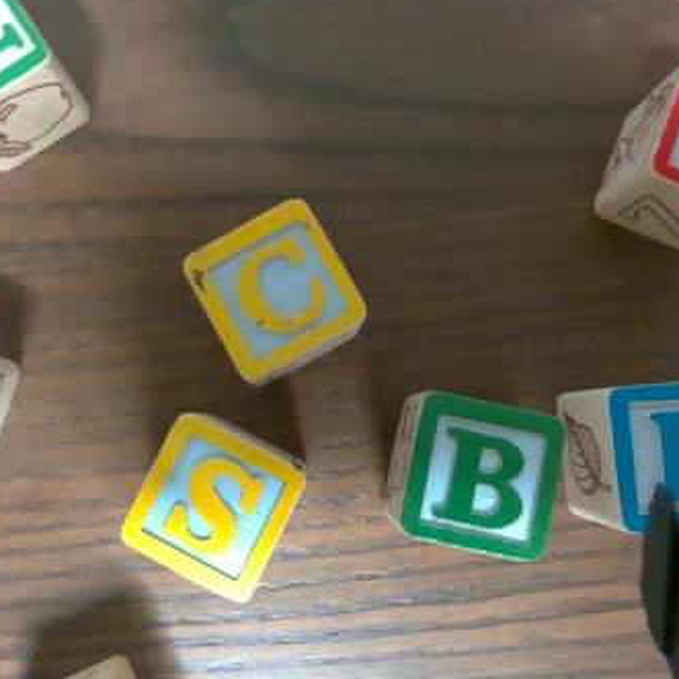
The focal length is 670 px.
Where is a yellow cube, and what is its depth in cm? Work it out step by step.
Position in the image: (267, 275)
Edge pixels: (240, 226), (312, 357)
Apparent span = √((312 - 240)² + (357 - 226)²) = 149 px
Actual span ≈ 3.2 cm
Distance from the camera = focal length × actual span / apparent span = 670 × 3.2 / 149 = 14.4 cm
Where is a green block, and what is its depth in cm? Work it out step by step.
Position in the image: (476, 452)
Edge pixels: (460, 546), (488, 403)
Apparent span = √((488 - 460)² + (546 - 403)²) = 146 px
Actual span ≈ 3.0 cm
Distance from the camera = focal length × actual span / apparent span = 670 × 3.0 / 146 = 13.8 cm
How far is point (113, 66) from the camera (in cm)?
17.9
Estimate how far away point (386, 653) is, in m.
0.162
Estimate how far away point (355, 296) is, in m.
0.140
